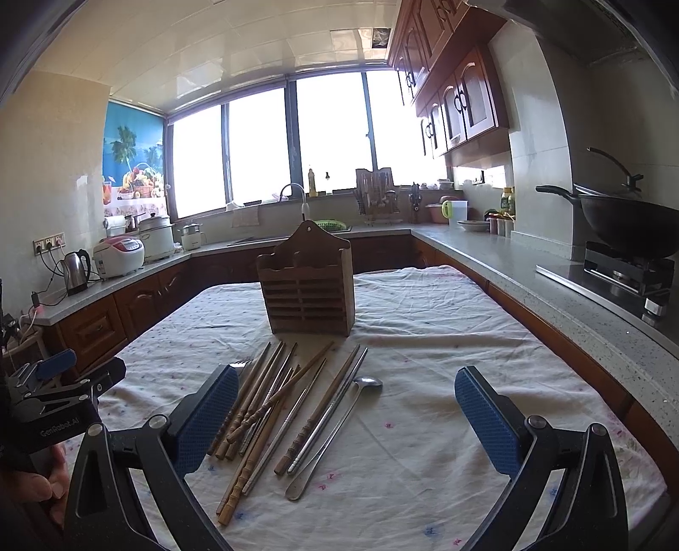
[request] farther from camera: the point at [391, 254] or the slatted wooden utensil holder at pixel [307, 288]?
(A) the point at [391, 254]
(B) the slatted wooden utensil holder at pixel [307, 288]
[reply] (A) the point at [391, 254]
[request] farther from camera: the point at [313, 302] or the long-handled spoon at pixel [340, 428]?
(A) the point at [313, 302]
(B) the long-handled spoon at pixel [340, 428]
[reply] (A) the point at [313, 302]
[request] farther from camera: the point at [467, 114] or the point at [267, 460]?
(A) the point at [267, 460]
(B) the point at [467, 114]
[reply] (B) the point at [467, 114]
